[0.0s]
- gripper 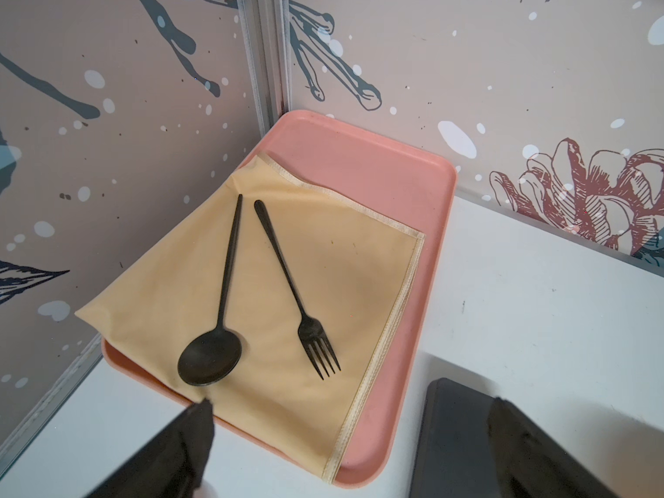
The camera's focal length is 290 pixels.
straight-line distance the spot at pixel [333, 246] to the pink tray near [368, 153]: 0.163m
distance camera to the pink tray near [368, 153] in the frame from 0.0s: 0.425m
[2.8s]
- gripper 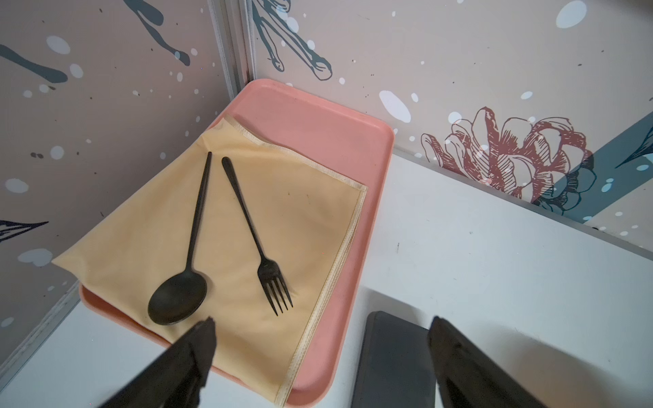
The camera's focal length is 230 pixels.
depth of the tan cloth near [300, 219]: 0.294m
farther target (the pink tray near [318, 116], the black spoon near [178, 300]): The pink tray
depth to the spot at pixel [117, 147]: 0.267m
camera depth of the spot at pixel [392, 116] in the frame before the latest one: 0.406m
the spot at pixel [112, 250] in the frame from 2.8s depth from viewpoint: 0.233m
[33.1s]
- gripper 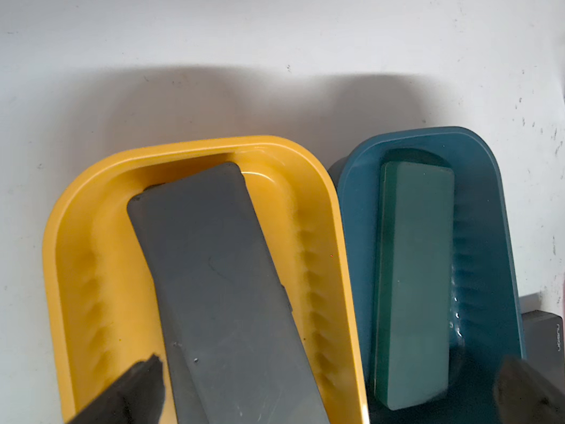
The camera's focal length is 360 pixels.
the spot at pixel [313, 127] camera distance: 0.307m
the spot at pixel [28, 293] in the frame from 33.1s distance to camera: 0.254m
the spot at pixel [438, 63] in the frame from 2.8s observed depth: 0.312m
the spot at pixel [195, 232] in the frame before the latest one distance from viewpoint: 0.266m
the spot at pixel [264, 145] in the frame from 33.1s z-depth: 0.224m
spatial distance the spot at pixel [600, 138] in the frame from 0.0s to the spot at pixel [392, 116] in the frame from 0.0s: 0.247m
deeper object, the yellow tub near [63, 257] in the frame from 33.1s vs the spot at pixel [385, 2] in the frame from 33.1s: The spot at pixel [385, 2] in the frame from 33.1s
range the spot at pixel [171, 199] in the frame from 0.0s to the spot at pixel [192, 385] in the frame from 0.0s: 0.211m
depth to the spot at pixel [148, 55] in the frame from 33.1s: 0.269m
